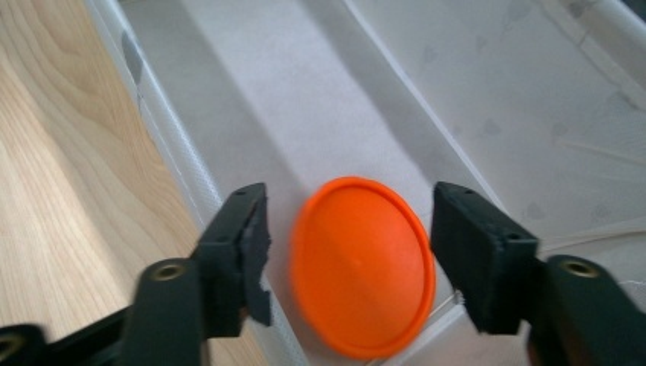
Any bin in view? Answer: Yep.
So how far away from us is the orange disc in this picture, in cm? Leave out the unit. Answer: 29.8
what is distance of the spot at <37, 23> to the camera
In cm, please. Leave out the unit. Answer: 32.9
